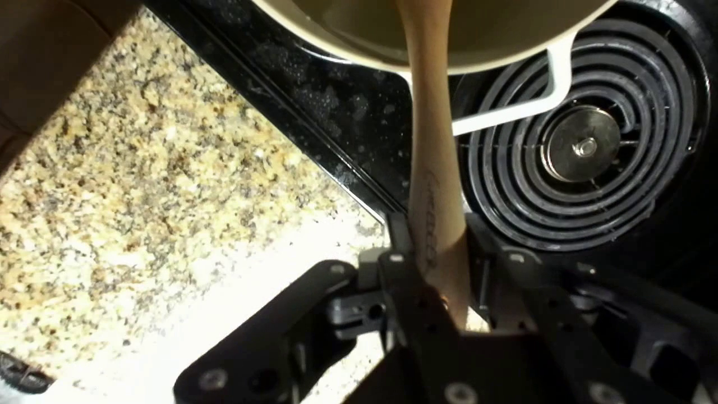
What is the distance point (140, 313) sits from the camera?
43.1 cm

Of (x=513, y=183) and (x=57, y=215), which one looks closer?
(x=513, y=183)

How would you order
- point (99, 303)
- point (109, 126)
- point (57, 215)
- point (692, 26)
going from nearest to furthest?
1. point (692, 26)
2. point (109, 126)
3. point (57, 215)
4. point (99, 303)

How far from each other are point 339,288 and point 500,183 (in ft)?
0.848

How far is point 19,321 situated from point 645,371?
0.534 meters

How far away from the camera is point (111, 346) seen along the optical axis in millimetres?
443

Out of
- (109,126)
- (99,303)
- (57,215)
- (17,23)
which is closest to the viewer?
(109,126)

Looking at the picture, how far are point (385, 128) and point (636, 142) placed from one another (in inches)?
8.12

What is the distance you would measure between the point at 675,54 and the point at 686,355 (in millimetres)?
309

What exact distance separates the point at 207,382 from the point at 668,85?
38.2 centimetres

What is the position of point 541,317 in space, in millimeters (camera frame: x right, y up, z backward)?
(41, -26, -93)

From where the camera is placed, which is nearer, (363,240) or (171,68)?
(171,68)

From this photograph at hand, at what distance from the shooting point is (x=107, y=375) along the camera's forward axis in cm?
45.7

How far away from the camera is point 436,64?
161 millimetres

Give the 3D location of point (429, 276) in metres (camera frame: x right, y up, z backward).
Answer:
(0.024, -0.026, -0.145)

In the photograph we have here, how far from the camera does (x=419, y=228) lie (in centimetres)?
15.1

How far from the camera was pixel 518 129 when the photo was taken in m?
0.324

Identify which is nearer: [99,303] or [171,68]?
[171,68]

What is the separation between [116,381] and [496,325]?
0.484 metres

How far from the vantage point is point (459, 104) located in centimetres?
32.2

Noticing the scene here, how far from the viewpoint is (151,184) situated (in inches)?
14.98

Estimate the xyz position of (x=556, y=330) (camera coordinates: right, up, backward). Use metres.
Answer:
(0.042, -0.027, -0.088)

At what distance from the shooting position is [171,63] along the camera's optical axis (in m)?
0.343
